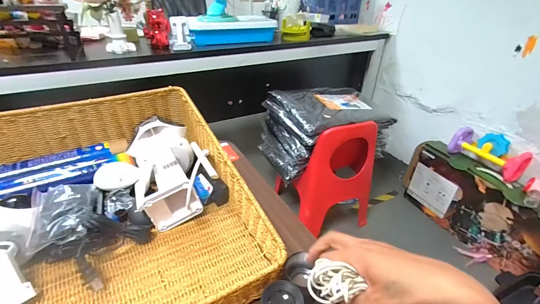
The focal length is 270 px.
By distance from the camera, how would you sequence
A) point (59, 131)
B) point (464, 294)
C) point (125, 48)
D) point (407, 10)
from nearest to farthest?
point (464, 294)
point (59, 131)
point (125, 48)
point (407, 10)

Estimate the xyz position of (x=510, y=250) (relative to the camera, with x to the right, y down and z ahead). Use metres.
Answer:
(0.934, 0.384, 1.049)

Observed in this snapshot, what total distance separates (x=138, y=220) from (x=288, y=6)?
1287 mm

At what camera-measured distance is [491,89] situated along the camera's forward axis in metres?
1.088

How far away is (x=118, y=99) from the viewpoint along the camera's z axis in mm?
578

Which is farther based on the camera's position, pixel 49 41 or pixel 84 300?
pixel 49 41

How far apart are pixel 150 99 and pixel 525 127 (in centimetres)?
130.5

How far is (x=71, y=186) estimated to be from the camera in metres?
0.450

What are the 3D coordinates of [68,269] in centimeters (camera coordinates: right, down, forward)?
(-29.2, 17.0, 39.2)

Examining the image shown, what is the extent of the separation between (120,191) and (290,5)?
4.133 ft

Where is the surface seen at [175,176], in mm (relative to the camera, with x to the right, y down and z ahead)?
(-167, 43, 479)

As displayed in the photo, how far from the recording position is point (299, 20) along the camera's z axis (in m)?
1.283

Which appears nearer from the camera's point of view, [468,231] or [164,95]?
[164,95]

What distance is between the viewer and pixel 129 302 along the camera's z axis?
0.360 metres

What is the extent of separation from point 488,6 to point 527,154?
56.5 cm

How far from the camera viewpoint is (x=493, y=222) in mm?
1082

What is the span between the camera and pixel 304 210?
116.7 cm

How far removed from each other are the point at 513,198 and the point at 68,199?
135.6 centimetres

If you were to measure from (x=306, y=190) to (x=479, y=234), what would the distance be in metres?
0.760

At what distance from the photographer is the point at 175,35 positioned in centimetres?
104.2

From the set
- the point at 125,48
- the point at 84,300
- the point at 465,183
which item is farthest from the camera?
the point at 465,183

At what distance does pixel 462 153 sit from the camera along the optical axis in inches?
47.04

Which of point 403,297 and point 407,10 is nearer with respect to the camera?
point 403,297
